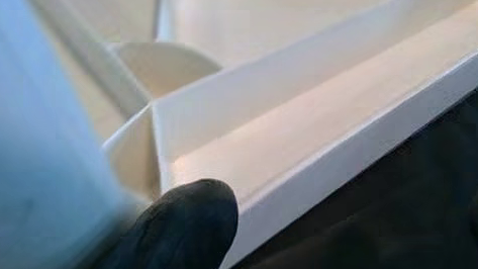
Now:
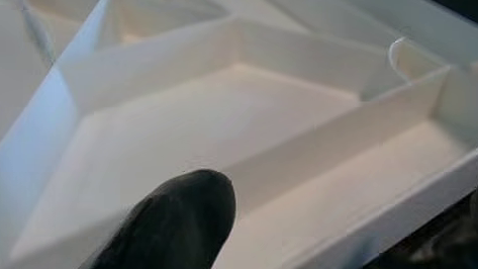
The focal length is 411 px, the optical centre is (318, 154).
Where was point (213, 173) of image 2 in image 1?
on the gripper
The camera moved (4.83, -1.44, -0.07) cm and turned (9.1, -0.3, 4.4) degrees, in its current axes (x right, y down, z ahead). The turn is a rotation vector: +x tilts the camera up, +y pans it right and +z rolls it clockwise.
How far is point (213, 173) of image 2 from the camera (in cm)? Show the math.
Same point in image 1: it moves with the camera, so can't triangulate
Estimated depth ≈ 9.5 cm
